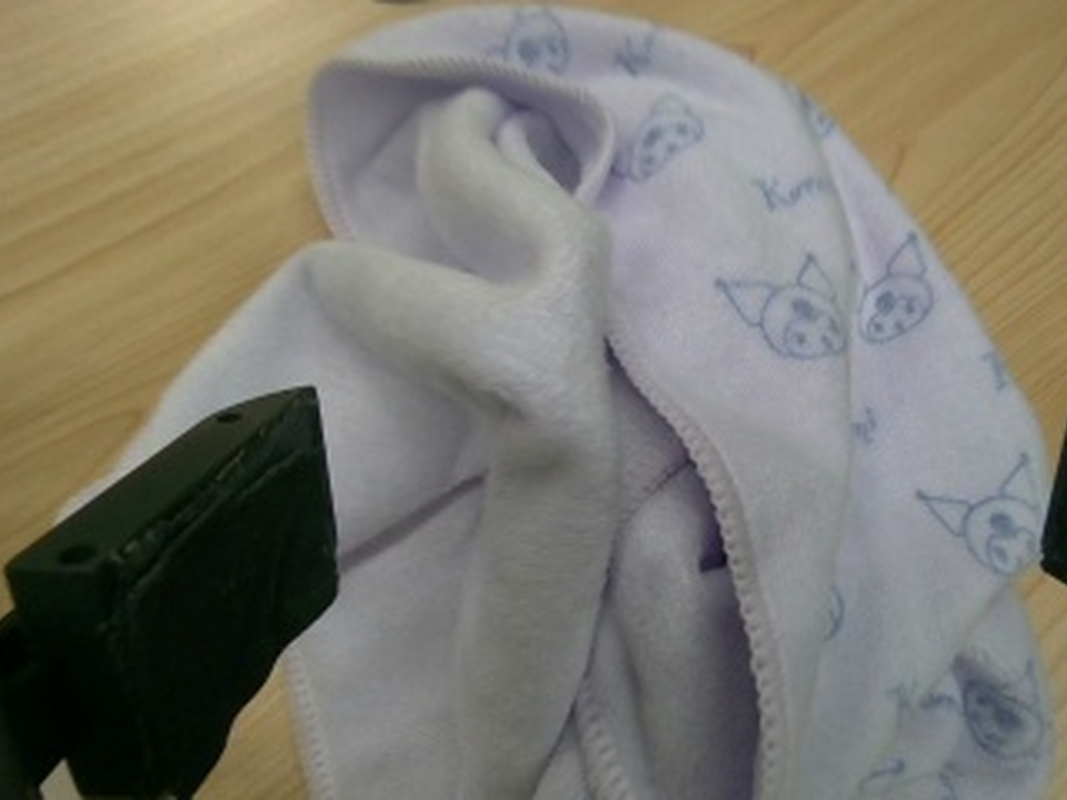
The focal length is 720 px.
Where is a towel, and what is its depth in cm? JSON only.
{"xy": [685, 438], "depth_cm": 12.7}
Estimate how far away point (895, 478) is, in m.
0.160
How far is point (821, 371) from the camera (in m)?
0.144
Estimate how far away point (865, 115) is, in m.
0.263
